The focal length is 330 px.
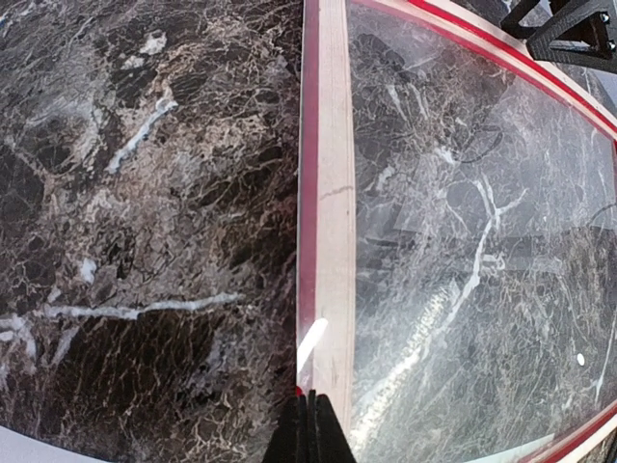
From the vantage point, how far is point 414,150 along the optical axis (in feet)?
0.531

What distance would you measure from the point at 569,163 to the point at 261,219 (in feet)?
0.885

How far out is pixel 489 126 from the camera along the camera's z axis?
0.612 feet

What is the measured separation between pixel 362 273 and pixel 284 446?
8.9cm

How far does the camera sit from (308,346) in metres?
0.111

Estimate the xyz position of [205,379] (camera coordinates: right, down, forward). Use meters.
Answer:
(-0.036, 0.056, 0.115)

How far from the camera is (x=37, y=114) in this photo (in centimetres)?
11.1

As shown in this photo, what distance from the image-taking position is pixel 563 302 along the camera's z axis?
18.5cm

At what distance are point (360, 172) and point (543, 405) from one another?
0.673 ft

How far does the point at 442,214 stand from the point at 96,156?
0.542 feet

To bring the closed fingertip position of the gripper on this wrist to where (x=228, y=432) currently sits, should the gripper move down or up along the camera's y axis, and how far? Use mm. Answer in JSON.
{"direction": "down", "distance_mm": 26}

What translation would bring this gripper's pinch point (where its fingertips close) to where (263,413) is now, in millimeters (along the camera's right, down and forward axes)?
(-17, 18, 27)

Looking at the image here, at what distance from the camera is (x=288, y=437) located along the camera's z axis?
2.65 inches

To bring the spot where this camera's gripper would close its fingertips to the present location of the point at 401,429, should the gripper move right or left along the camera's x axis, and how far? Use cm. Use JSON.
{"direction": "right", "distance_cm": 4.6}

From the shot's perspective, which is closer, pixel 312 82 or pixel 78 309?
pixel 78 309

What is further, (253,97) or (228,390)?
(253,97)

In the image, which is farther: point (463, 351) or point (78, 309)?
point (463, 351)

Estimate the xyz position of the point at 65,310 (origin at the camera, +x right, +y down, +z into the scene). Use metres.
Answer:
(-0.091, 0.030, 0.104)

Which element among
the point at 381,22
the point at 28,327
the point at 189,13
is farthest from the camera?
the point at 381,22

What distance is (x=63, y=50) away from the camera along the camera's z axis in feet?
0.387

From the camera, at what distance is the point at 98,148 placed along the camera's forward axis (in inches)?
4.64

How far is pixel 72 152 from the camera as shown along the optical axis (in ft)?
0.374

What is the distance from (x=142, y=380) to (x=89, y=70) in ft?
0.455

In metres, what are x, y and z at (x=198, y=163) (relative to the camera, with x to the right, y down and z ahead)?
(-0.042, -0.028, 0.129)

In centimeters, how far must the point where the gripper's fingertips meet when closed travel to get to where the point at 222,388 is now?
4.1

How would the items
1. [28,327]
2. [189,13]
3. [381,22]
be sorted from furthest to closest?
[381,22] > [189,13] > [28,327]

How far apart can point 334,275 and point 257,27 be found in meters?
0.132
